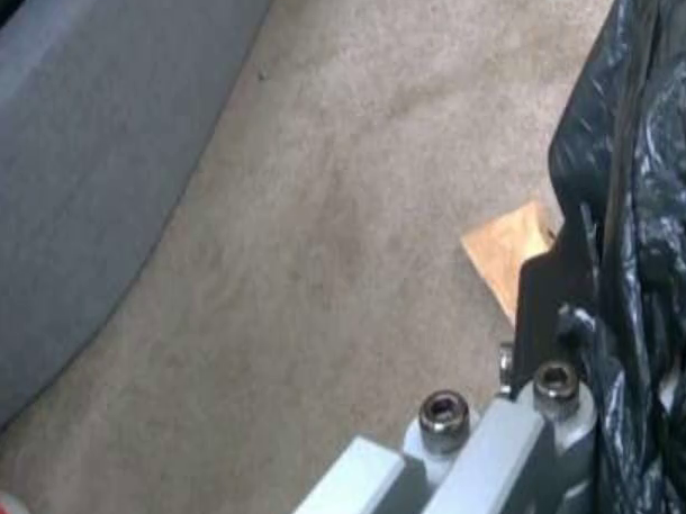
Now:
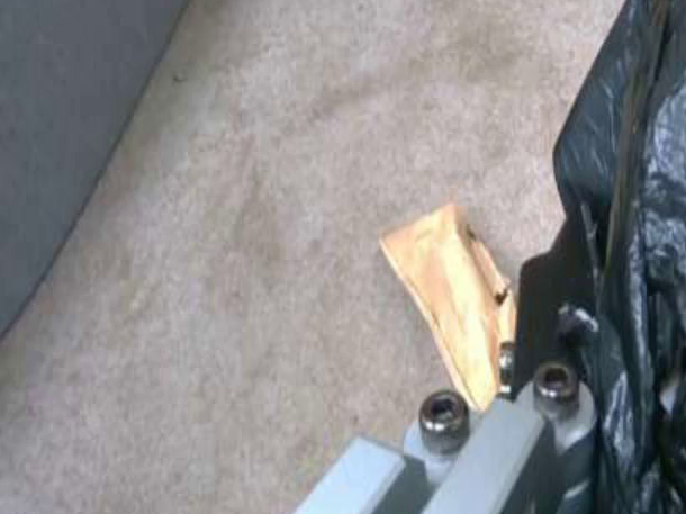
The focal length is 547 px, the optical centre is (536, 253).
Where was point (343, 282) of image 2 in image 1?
[423, 278]
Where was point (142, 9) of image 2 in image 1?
[231, 11]
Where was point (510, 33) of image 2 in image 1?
[582, 34]
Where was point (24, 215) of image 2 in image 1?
[130, 206]
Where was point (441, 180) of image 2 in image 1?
[516, 179]
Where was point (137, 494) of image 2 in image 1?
[232, 473]
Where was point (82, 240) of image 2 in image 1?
[178, 230]
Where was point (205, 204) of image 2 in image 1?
[290, 198]
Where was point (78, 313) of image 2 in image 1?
[175, 299]
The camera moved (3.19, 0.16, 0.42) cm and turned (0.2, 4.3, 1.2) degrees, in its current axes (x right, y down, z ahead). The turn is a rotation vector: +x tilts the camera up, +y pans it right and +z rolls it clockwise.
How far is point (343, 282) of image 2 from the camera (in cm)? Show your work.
Match in image 1: (423, 278)
Lens distortion: small
Without the rotation = (423, 278) rotated by (-0.2, -4.3, -1.2) degrees = (380, 283)
Disparity in x = 380 - 343 = 37 px
Pixels from centre = 380 - 536 = -156 px
Depth = (focal length * move right - pixels from centre * move ahead) / disparity = (547 * 3.19 - (-156) * 0.42) / 37 = (1744.93 - (-65.52)) / 37 = 1810.45 / 37 = 48.9 cm
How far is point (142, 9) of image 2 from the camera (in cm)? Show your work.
Match in image 1: (231, 11)
Lens distortion: small, but non-square pixels can throw off triangulation
Depth by eye: about 59.9 cm
